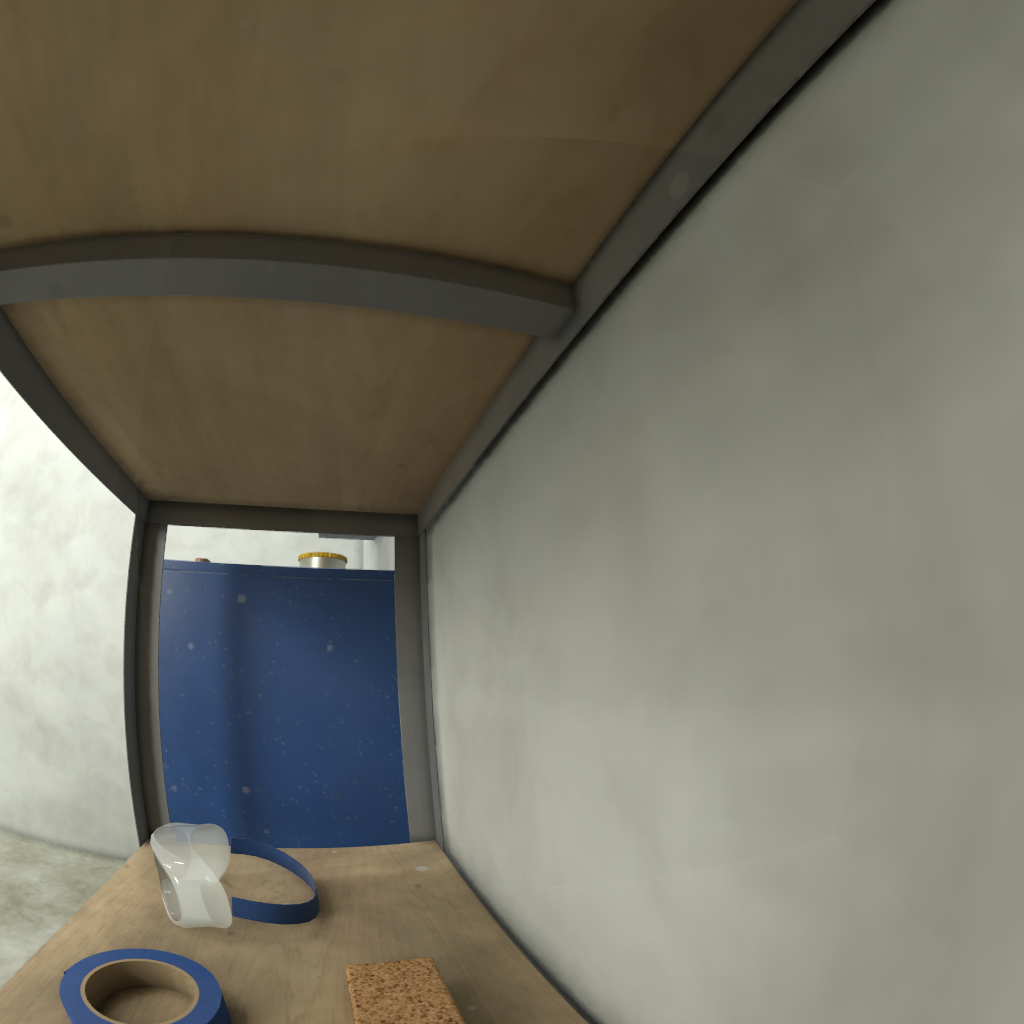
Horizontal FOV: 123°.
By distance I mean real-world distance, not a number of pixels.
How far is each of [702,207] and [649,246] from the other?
34mm

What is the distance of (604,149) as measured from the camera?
0.17m

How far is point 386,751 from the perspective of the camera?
674 mm

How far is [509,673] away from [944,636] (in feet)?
0.97

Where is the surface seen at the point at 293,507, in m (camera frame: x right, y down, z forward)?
(-0.294, -0.006, 0.599)

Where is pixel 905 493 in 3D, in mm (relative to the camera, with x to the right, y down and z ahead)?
(102, -5, 95)

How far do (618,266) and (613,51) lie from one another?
11.0cm

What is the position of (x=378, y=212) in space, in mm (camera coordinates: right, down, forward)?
(-66, -148, 198)

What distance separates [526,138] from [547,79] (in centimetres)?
3.2

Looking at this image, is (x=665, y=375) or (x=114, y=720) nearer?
(x=665, y=375)

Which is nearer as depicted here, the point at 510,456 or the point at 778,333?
the point at 778,333

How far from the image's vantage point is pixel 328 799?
61.4cm

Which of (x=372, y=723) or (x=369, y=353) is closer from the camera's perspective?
(x=369, y=353)

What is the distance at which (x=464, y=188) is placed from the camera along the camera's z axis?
19.1 centimetres

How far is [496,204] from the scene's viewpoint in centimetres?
20.2

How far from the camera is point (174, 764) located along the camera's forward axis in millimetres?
536

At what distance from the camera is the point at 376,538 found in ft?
4.20

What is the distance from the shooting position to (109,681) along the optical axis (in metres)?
1.20

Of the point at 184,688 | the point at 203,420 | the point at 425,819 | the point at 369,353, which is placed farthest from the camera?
the point at 184,688

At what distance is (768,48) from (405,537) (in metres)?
0.64

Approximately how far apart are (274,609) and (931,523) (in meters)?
0.78

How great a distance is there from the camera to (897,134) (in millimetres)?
77

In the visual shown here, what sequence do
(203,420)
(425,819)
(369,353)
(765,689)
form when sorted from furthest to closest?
(425,819) > (203,420) > (369,353) > (765,689)
